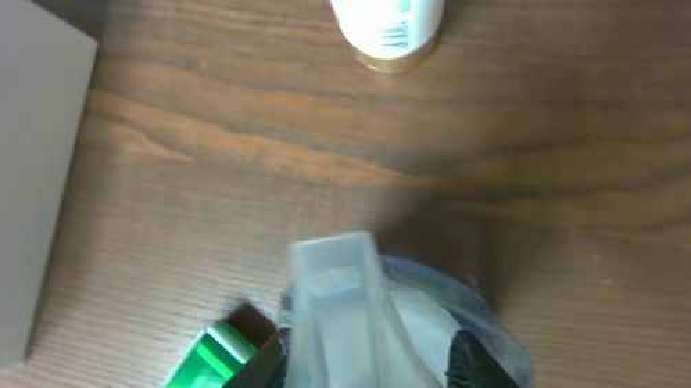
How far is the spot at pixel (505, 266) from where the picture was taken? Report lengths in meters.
Depth: 0.221 meters.
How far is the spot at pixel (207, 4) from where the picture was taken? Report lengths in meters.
Depth: 0.261 meters.
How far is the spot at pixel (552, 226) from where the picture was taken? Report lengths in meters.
Depth: 0.219 meters.
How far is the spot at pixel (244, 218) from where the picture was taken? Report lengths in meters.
Depth: 0.246 meters.
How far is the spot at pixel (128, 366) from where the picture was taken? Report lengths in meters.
Depth: 0.249 meters.
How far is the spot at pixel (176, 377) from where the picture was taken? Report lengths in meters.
Depth: 0.216 meters.
